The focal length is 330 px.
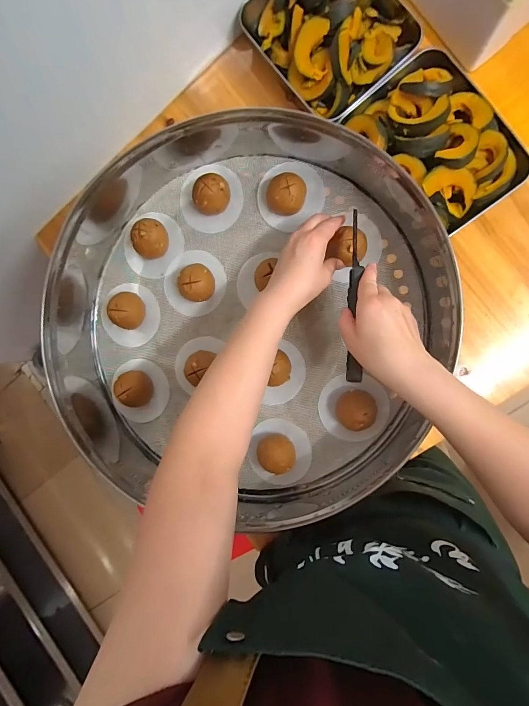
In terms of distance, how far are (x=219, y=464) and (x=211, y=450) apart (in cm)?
1.5

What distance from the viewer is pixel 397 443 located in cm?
46.2

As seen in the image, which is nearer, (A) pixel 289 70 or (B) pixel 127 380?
(B) pixel 127 380

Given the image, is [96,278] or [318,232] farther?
[96,278]

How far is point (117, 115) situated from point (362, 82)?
2.028 ft

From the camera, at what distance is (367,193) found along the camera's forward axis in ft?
1.538

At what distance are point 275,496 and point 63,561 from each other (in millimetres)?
2108

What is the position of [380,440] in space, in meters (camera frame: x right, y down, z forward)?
(0.165, 0.125, 0.477)

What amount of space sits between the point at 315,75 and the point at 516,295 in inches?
18.77

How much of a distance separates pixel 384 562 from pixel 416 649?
0.087 metres

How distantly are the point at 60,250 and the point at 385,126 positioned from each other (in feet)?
1.642

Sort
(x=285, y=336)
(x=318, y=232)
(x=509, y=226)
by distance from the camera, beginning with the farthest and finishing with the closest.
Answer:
(x=509, y=226) → (x=285, y=336) → (x=318, y=232)

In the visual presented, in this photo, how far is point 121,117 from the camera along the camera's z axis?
822 mm

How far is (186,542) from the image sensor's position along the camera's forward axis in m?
0.259

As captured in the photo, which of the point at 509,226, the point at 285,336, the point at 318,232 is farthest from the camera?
the point at 509,226

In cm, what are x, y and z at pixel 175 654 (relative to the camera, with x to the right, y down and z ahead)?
(-5.5, 18.5, 20.6)

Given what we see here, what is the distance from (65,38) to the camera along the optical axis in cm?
68.7

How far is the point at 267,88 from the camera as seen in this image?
595 mm

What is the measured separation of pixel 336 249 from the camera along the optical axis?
443mm

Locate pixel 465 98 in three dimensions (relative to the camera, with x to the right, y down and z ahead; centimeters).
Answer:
(29.3, -37.1, 48.9)

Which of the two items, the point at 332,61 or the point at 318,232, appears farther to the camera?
the point at 332,61

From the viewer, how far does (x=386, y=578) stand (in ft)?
0.857

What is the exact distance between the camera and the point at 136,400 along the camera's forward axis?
50.3cm
